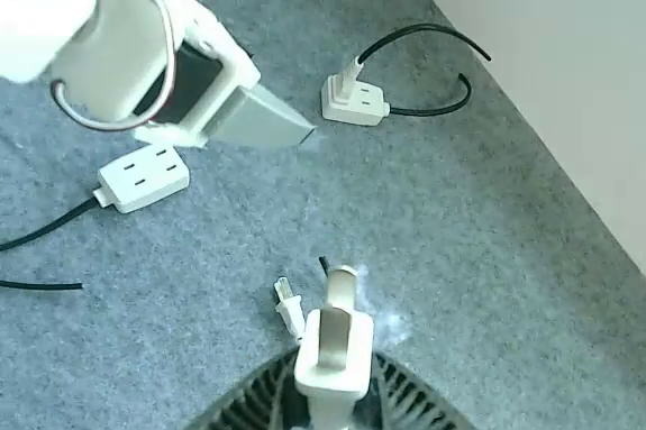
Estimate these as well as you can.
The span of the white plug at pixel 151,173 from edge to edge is 3.4 centimeters.
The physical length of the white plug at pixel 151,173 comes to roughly 5.7 centimeters.
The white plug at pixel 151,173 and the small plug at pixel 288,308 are 12.3 centimeters apart.
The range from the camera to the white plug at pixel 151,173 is 32.6 centimeters.
